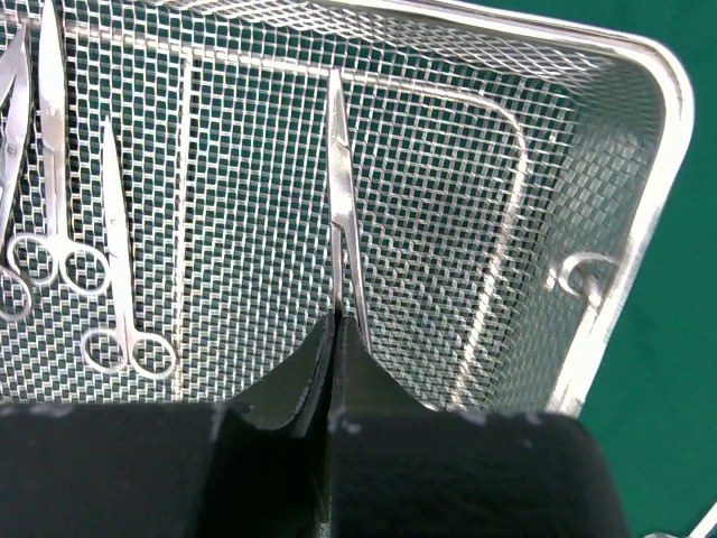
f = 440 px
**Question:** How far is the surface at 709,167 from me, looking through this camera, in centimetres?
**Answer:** 19.5

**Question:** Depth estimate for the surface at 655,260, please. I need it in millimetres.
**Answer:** 212

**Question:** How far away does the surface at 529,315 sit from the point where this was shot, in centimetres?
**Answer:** 20.3

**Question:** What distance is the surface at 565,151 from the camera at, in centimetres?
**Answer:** 19.4

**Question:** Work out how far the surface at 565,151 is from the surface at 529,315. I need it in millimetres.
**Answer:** 75

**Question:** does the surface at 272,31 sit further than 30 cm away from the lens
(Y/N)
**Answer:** N.

